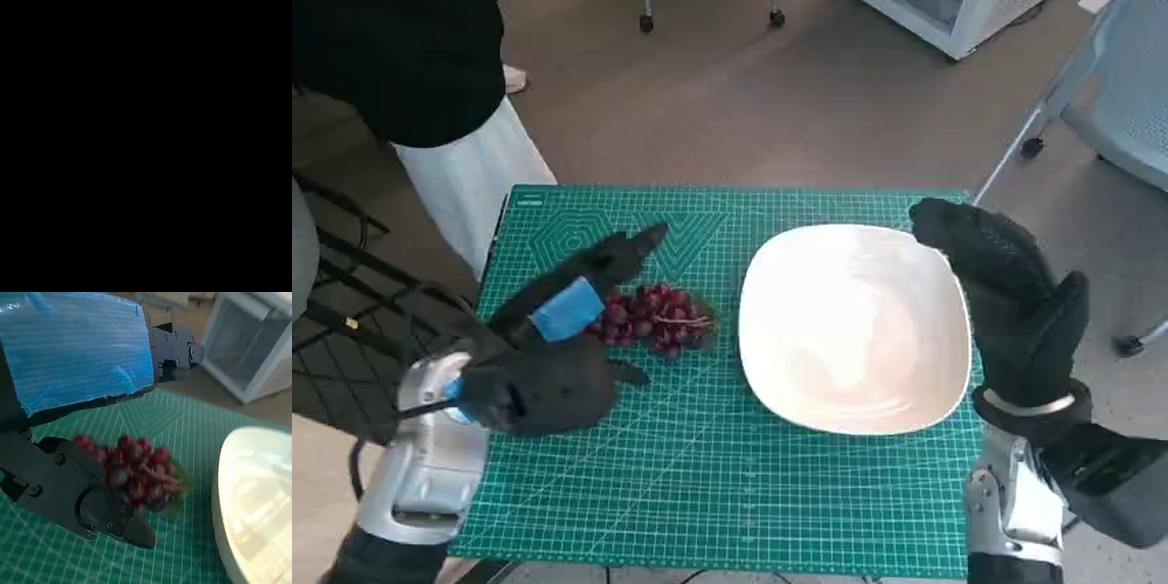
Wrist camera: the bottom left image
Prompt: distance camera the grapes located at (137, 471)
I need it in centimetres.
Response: 21.6 centimetres

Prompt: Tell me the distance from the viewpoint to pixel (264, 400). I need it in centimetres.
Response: 179.5 centimetres

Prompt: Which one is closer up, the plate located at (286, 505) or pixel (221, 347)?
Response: The plate located at (286, 505)

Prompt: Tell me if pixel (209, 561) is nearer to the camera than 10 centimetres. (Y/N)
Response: N

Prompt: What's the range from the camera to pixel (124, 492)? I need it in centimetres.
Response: 21.6 centimetres

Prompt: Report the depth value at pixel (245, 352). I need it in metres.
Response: 1.587 metres

